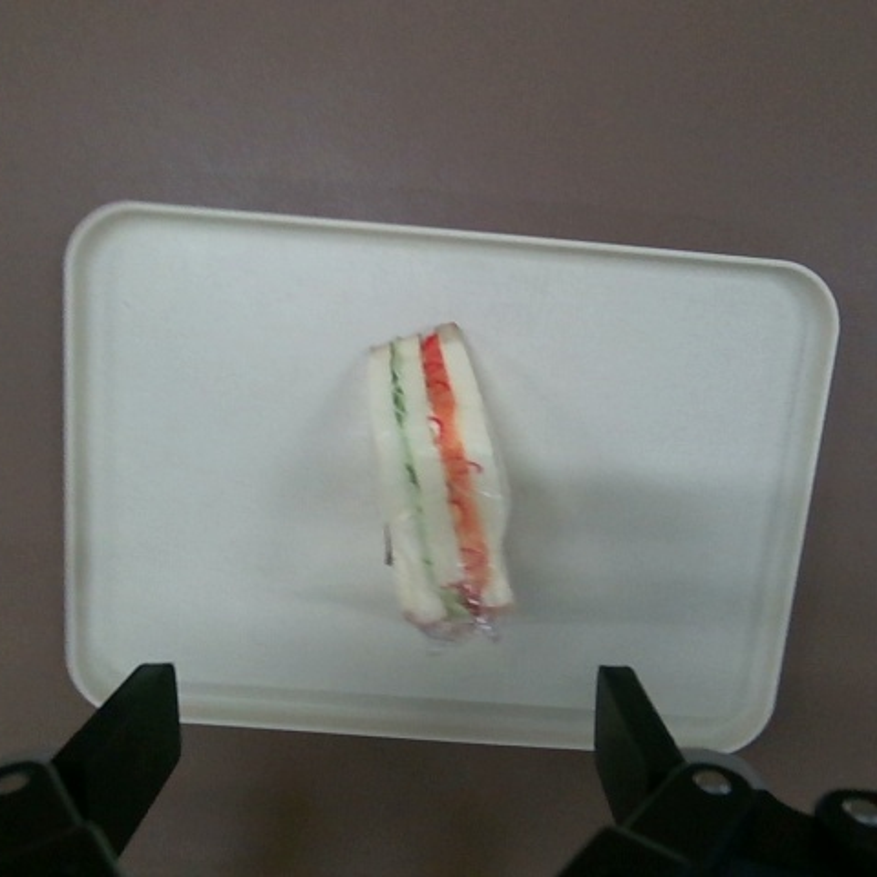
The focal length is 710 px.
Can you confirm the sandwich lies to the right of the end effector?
yes
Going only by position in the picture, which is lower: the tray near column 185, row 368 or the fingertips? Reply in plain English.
The fingertips are lower in the picture.
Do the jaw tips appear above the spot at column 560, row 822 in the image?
Yes.
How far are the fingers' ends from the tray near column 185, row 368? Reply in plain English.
24.5 centimeters in a straight line.
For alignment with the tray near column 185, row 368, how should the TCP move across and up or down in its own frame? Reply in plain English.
The gripper should go 11.8 centimeters to the left and 6.0 centimeters up.
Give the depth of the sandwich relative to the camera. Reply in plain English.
About 30.2 centimeters.
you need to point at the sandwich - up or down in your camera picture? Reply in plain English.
Up, in its own frame.
